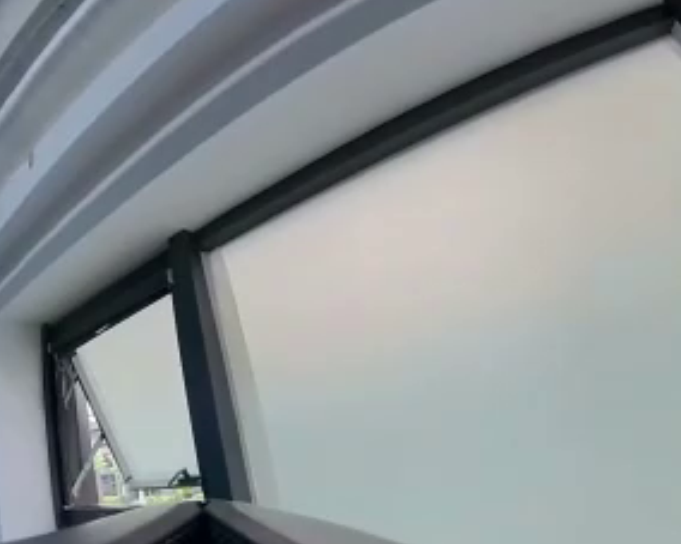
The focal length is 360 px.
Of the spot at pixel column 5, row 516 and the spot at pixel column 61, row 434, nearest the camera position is the spot at pixel column 5, row 516.
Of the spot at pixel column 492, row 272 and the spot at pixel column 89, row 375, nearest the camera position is the spot at pixel column 492, row 272.
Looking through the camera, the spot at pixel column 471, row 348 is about 83 cm away.
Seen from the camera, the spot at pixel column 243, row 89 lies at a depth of 81 cm.
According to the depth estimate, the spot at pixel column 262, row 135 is 86 cm from the camera.
